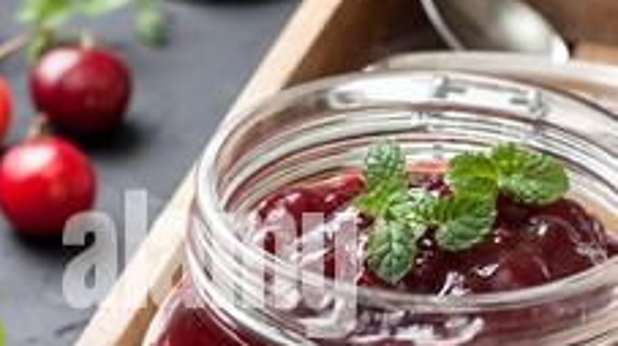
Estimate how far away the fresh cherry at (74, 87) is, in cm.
70.5
